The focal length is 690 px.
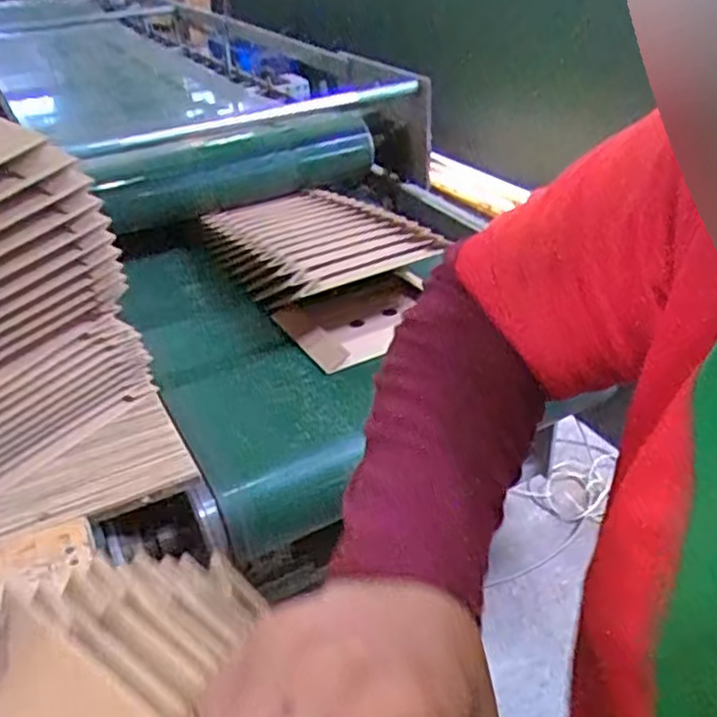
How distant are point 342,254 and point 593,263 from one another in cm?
99.9

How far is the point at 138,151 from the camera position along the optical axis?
1423 mm

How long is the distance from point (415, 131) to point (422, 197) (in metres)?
0.228

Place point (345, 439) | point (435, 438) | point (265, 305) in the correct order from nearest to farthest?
point (435, 438) → point (345, 439) → point (265, 305)

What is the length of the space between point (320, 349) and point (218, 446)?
30.3 centimetres

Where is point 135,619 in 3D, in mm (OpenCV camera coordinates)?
(-93, 109, 286)

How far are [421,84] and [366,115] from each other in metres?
0.210

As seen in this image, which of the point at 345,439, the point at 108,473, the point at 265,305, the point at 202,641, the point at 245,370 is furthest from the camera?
the point at 265,305

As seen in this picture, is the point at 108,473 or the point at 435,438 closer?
the point at 435,438

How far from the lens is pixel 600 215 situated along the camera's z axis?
0.298 metres

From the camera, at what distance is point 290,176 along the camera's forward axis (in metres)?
1.815

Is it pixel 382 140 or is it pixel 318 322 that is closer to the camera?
pixel 318 322

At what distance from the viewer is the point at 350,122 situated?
1.759m

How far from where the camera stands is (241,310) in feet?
4.248

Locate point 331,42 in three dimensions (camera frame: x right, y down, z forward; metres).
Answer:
(-0.086, -1.004, 2.178)

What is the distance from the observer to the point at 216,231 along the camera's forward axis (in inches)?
59.83

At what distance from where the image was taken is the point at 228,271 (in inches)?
54.82

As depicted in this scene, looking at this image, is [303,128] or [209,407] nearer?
[209,407]

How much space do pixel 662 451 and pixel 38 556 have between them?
67.0 centimetres

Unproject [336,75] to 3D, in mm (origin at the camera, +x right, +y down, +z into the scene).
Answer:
(-71, -927, 2244)

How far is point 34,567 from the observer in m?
0.714

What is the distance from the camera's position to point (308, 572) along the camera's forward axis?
3.201 feet

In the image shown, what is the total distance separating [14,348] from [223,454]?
298mm
